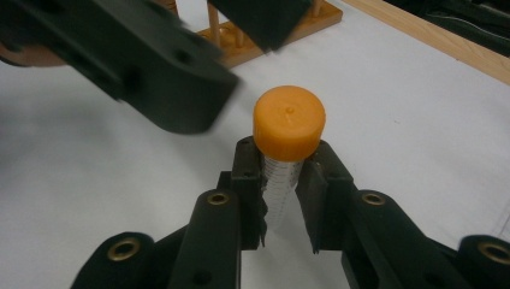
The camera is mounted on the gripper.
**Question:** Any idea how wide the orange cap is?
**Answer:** 1.7 centimetres

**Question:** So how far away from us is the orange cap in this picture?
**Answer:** 6.4 centimetres

